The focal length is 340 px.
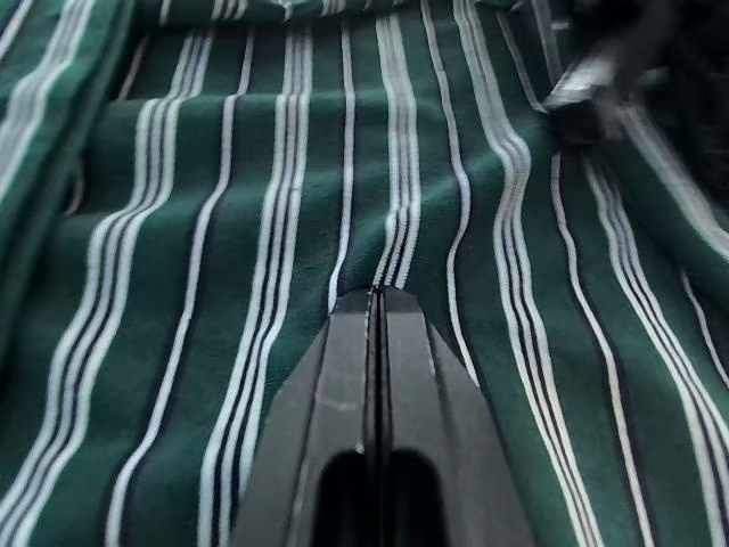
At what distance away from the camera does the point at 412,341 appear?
70mm

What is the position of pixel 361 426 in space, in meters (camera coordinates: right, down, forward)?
(-0.001, 0.023, 0.057)

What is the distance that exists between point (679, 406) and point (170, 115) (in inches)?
6.81

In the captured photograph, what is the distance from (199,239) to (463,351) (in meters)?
0.081

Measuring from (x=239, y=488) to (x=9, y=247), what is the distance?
8.8 centimetres

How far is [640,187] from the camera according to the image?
0.410 feet

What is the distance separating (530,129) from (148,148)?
0.430 feet

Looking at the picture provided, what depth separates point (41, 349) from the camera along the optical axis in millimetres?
85

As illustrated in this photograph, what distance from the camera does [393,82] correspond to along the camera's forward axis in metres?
0.136

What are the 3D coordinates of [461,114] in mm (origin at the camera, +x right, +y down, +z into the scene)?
(36, -66, 133)

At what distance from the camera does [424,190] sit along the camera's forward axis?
4.47 inches

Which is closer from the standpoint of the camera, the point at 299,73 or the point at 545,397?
the point at 545,397

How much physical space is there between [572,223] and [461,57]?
3.33 inches

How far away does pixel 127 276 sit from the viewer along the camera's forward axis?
92mm

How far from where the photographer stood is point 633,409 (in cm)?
9.4

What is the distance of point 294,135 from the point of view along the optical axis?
114 millimetres

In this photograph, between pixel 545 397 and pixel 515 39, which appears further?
pixel 515 39

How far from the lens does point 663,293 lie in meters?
0.115

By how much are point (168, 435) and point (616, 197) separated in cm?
16.1

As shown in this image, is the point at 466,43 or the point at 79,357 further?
the point at 466,43

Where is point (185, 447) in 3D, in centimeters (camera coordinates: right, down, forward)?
(-4.3, 3.7, 8.1)
